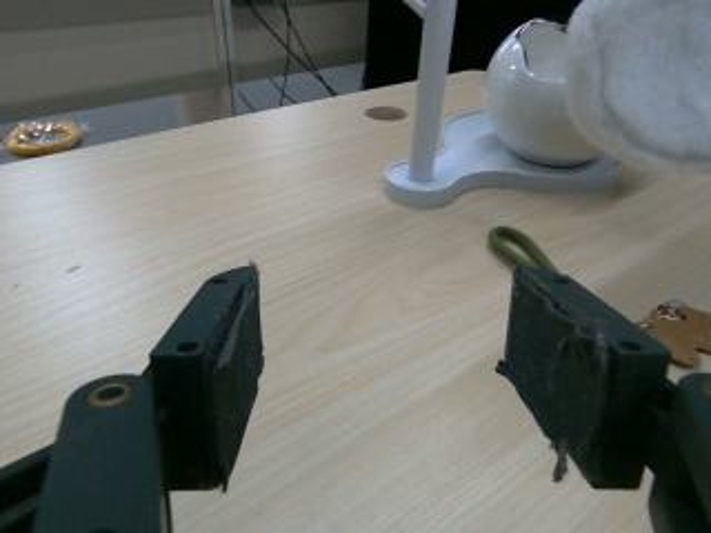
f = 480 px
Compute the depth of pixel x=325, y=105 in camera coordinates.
Around 573 millimetres.
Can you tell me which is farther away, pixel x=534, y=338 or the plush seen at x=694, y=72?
It would be the plush seen at x=694, y=72.
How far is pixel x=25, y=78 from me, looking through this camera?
Close to 1194 millimetres.
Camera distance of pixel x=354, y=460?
It's about 206 millimetres away.
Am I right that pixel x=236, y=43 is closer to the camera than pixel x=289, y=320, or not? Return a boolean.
false
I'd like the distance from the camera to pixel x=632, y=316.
The depth is 287 millimetres.
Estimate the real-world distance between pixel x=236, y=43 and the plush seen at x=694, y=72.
I get 1512 millimetres.
